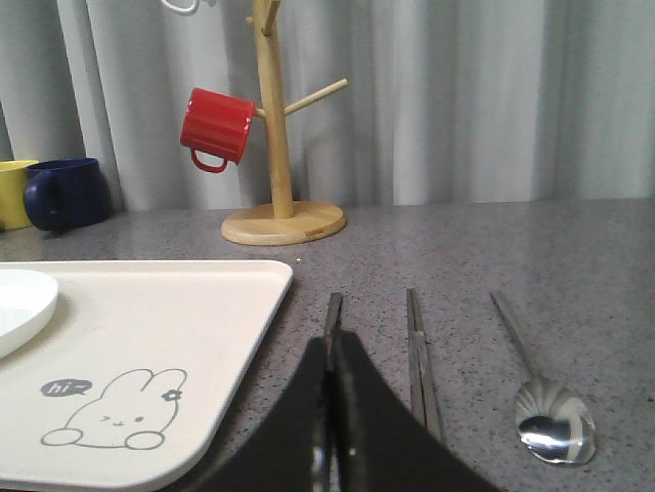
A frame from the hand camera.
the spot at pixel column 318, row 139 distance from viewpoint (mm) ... 660
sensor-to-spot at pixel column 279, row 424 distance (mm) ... 78
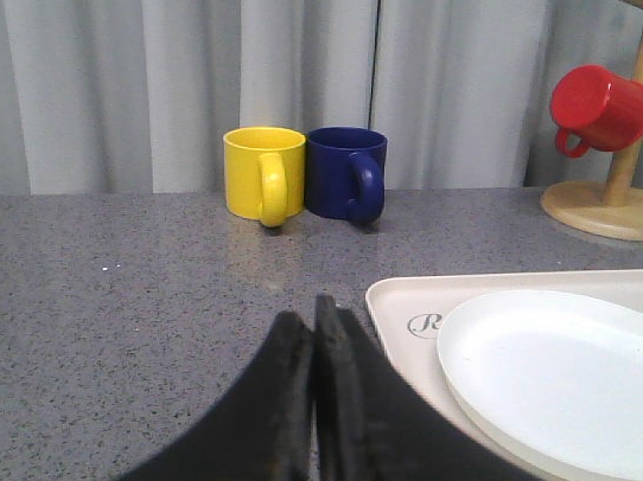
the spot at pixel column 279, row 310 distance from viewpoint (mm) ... 463
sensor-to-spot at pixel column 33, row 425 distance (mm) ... 347
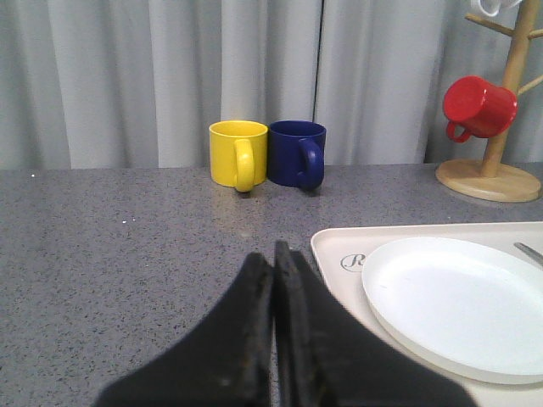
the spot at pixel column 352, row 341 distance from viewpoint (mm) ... 72
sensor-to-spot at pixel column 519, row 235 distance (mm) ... 507
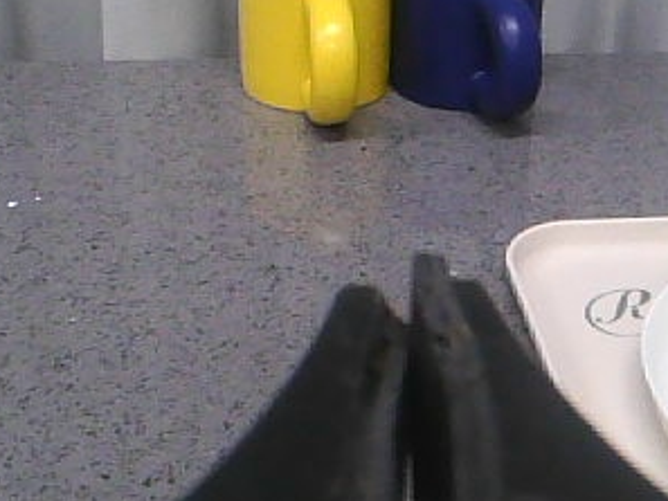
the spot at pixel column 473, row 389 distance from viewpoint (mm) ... 94
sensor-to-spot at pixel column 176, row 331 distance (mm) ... 441
